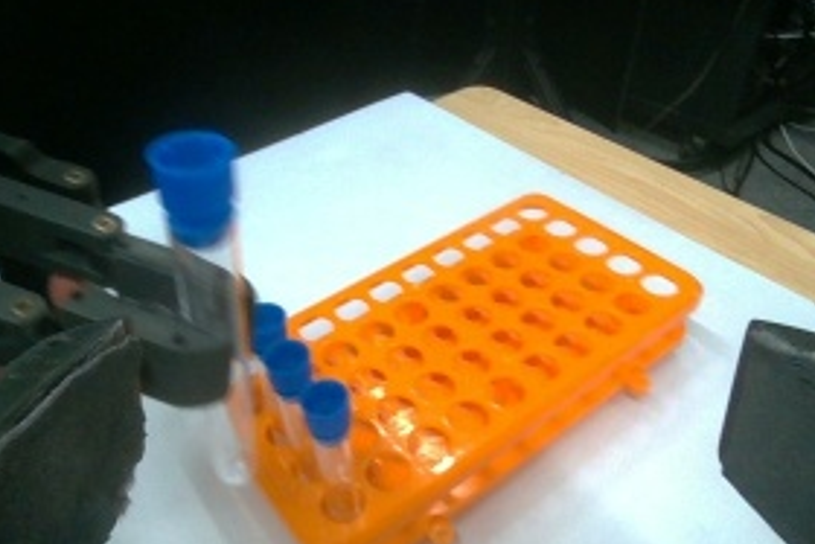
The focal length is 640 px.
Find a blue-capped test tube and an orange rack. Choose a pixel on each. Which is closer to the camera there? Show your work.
Blue-capped test tube: pixel (187, 158), depth: about 12.5 cm
Orange rack: pixel (484, 341), depth: about 30.9 cm
Comparison: 12.5 < 30.9
Answer: blue-capped test tube
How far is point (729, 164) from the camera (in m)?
1.626
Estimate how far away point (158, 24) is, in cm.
97.2
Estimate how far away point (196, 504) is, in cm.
31.0
